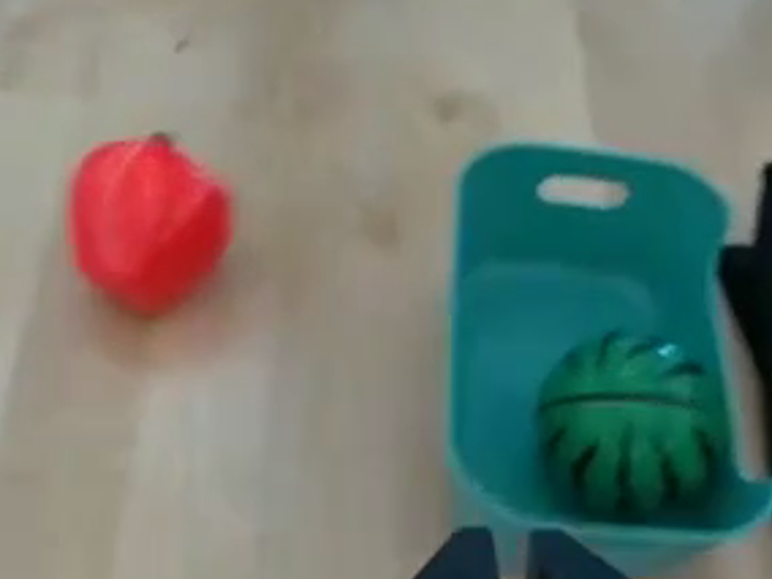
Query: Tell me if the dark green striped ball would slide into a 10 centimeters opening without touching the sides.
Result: Yes.
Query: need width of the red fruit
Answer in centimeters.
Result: About 5.8 centimeters.
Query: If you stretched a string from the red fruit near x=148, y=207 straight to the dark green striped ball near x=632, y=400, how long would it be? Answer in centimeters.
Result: About 18.0 centimeters.
